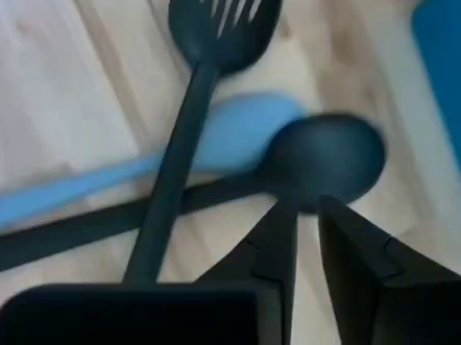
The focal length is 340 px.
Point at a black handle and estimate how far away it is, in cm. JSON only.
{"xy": [144, 265], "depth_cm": 20.7}
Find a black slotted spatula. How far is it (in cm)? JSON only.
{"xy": [225, 2], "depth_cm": 23.2}
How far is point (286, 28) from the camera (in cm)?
24.9
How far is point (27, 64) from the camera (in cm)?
21.4
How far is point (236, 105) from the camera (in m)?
0.235
